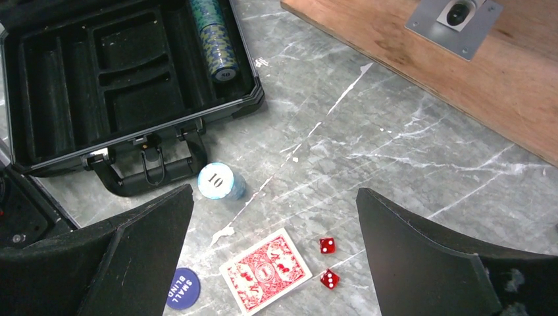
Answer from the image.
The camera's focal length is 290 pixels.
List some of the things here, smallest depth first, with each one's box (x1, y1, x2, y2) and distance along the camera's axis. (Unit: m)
light blue poker chip stack: [198, 163, 246, 200]; 0.310 m
red die: [321, 269, 340, 290]; 0.331 m
red playing card: [220, 228, 312, 316]; 0.334 m
red die: [319, 238, 336, 253]; 0.344 m
dark blue poker chip stack: [190, 0, 239, 83]; 0.362 m
wooden board: [281, 0, 558, 166]; 0.371 m
silver metal plate: [405, 0, 503, 61]; 0.383 m
black poker chip case: [0, 0, 264, 196]; 0.403 m

